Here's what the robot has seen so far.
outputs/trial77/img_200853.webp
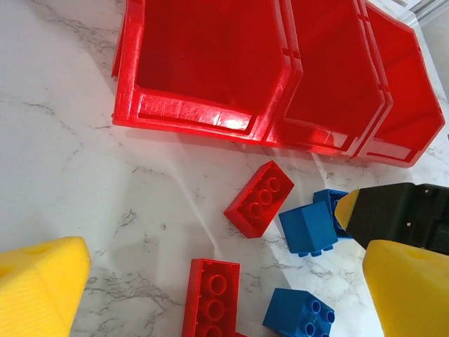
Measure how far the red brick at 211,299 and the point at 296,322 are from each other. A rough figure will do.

I get 6 cm.

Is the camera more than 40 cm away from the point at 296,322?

No

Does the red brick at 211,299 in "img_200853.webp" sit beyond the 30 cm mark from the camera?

No

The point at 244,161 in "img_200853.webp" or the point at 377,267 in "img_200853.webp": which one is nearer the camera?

The point at 377,267 in "img_200853.webp" is in front.

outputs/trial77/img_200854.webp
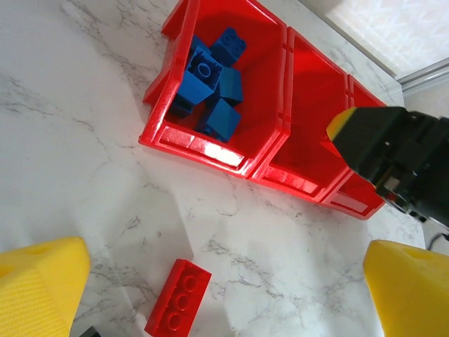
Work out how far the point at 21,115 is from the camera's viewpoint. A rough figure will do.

Estimated at 21 cm.

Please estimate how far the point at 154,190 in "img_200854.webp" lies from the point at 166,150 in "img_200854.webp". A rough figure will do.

It's about 4 cm.

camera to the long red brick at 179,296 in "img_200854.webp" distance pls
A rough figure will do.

It's 24 cm away.

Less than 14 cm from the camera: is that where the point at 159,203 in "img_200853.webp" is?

No

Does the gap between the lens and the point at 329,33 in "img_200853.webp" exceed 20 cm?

Yes

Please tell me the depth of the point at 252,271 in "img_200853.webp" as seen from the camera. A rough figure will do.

Its depth is about 23 cm.

